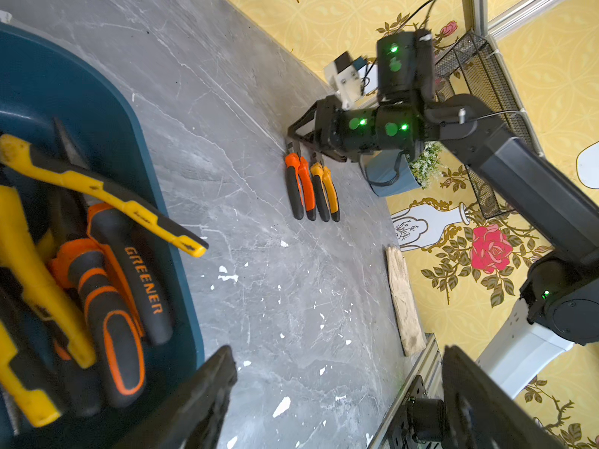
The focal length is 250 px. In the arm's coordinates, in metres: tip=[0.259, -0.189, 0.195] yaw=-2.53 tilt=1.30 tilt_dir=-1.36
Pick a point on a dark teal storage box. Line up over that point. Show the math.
Dark teal storage box: pixel (37, 77)
Spot straight below the gripper: (129, 382)
Error right in the image ~ -0.132 m
Error up in the image ~ 0.149 m
Image right, in the arm's axes = (cos(yaw), sin(yaw)) = (cos(-2.53), sin(-2.53)) = (-0.819, -0.574)
Image up, in the arm's axes = (-sin(yaw), cos(yaw)) = (0.574, -0.819)
Move = error right * image right + error up * image up = -0.132 * (-0.819, -0.574) + 0.149 * (0.574, -0.819) = (0.194, -0.046) m
Goal = tip + move = (0.259, -0.189) + (0.194, -0.046) = (0.453, -0.235) m
Distance to move = sqrt(0.194**2 + (-0.046)**2) = 0.199 m
Lined up already (within 0.02 m)? 0.199 >= 0.02, so no
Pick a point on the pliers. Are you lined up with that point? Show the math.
Pliers: pixel (300, 186)
Spot straight below the gripper: (129, 382)
Error right in the image ~ 0.135 m
Error up in the image ~ 0.271 m
Image right, in the arm's axes = (cos(yaw), sin(yaw)) = (cos(-2.53), sin(-2.53)) = (-0.819, -0.574)
Image up, in the arm's axes = (-sin(yaw), cos(yaw)) = (0.574, -0.819)
Move = error right * image right + error up * image up = 0.135 * (-0.819, -0.574) + 0.271 * (0.574, -0.819) = (0.045, -0.299) m
Goal = tip + move = (0.259, -0.189) + (0.045, -0.299) = (0.304, -0.488) m
Distance to move = sqrt(0.045**2 + (-0.299)**2) = 0.302 m
Lined up (within 0.02 m)? 0.302 >= 0.02, so no
